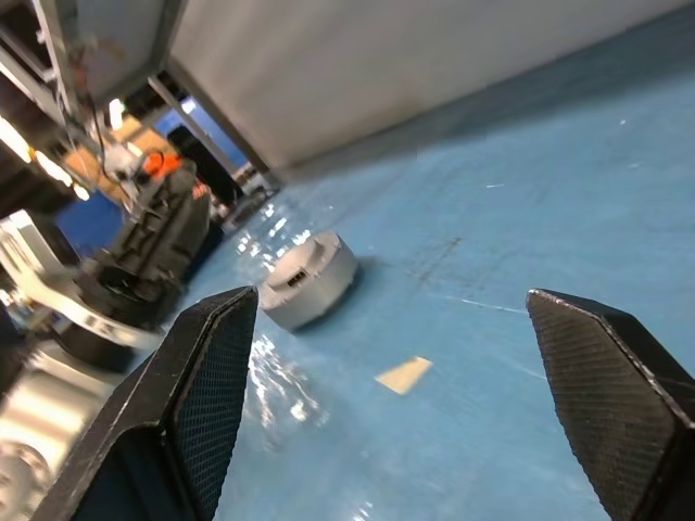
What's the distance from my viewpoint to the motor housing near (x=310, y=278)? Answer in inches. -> 14.5 in
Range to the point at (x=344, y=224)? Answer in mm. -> 537 mm
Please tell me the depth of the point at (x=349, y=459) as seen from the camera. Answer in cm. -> 23.4 cm
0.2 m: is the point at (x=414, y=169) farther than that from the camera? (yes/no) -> yes
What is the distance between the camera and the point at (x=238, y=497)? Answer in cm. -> 26.6 cm
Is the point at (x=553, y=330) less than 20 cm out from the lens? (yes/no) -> yes
